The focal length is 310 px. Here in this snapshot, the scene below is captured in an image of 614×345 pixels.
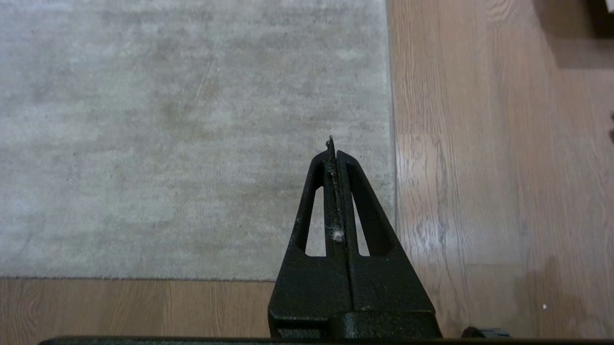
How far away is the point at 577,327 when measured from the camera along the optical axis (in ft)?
2.071

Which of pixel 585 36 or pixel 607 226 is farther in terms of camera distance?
pixel 585 36

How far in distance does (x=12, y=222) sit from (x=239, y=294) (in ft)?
1.735

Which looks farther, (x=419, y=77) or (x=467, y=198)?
(x=419, y=77)

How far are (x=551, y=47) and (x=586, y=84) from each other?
12.6 centimetres

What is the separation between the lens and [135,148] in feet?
2.341

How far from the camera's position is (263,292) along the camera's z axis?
65.0 cm

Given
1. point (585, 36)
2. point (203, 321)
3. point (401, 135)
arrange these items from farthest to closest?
point (585, 36)
point (401, 135)
point (203, 321)

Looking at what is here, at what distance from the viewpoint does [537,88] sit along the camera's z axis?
0.755 meters

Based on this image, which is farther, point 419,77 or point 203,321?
point 419,77

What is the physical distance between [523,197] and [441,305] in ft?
1.019

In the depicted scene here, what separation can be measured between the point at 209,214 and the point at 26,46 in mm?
647

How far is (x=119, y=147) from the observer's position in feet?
2.345

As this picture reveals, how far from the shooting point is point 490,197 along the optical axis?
27.29 inches

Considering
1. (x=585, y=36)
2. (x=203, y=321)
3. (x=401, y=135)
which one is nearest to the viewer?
(x=203, y=321)

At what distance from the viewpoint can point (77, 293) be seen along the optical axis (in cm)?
66.5

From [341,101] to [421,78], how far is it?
0.214 meters

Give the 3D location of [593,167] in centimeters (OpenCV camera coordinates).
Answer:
(66.5, -3.1, 70.8)

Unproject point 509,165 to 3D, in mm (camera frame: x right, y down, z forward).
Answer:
(472, -36, 710)

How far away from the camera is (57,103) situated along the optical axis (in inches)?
29.00

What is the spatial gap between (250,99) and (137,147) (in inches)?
11.21

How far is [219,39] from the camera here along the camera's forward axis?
0.778 meters

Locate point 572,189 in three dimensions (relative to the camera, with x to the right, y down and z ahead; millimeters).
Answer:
(607, 19, 696)
